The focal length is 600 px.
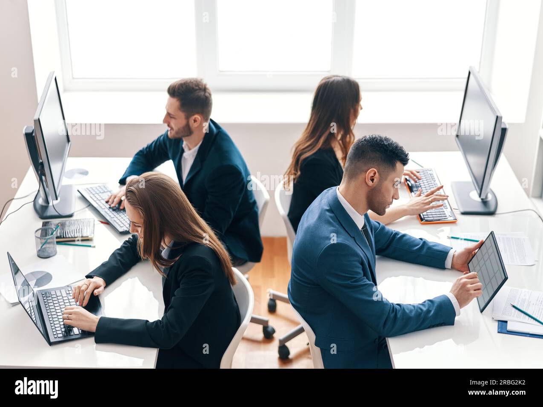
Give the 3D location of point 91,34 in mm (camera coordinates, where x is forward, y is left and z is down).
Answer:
(4009, 1210, -1134)

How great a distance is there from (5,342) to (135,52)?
2577 mm

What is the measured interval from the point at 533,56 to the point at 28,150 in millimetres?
2903

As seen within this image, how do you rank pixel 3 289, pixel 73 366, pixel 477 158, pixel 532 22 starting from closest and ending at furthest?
pixel 73 366
pixel 3 289
pixel 477 158
pixel 532 22

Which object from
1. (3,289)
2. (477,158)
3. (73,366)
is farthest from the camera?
(477,158)

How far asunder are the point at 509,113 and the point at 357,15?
3.86ft

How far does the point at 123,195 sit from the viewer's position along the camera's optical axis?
2.84 meters

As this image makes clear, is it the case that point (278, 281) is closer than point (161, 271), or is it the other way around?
point (161, 271)

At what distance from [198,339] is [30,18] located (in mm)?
2446

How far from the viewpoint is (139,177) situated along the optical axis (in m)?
2.08

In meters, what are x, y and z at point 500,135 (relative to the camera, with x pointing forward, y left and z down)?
(2.50, -0.96, -0.29)

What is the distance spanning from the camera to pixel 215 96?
408 centimetres

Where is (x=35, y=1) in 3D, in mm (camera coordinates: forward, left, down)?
(3610, 1427, -1220)

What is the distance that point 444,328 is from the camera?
2.02 meters

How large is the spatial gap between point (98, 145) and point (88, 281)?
1.80 meters

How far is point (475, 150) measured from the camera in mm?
2795

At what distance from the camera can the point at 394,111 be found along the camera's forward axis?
3920 mm

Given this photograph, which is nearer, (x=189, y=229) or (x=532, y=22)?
(x=189, y=229)

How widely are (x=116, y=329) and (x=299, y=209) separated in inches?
44.9

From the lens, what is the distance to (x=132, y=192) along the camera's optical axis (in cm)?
205

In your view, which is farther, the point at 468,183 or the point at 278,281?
the point at 278,281

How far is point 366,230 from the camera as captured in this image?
7.44 feet

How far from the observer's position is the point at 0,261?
242 centimetres
